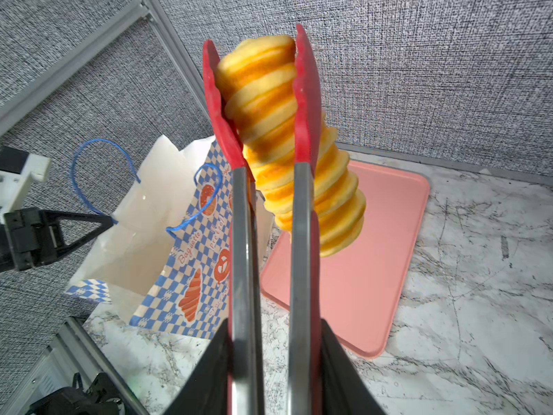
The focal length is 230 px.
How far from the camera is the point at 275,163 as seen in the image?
0.117m

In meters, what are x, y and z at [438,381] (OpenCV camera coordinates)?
(0.252, 0.253, 0.371)

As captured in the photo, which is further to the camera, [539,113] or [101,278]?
[539,113]

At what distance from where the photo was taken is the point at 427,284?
1.429ft

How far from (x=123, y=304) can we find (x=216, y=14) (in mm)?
623

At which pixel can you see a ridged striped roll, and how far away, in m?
(277, 118), 0.107 m

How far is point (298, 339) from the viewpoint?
0.237ft

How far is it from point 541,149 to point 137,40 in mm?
970

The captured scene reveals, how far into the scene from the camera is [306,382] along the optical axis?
2.84 inches

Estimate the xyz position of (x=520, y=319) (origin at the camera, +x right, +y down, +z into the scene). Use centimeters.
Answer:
(38.7, 16.6, 37.6)

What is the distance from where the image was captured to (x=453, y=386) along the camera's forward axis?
14.30 inches

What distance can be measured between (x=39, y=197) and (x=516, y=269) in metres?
0.990

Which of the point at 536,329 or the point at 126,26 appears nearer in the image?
the point at 536,329

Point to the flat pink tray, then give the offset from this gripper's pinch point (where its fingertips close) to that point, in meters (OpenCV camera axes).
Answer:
(366,287), offset (0.178, 0.099, 0.364)

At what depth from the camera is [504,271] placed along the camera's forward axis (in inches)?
16.16

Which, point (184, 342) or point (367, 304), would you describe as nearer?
point (367, 304)

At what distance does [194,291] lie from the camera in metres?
0.340

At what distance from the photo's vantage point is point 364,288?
0.461 meters

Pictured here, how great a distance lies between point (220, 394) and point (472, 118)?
0.617m
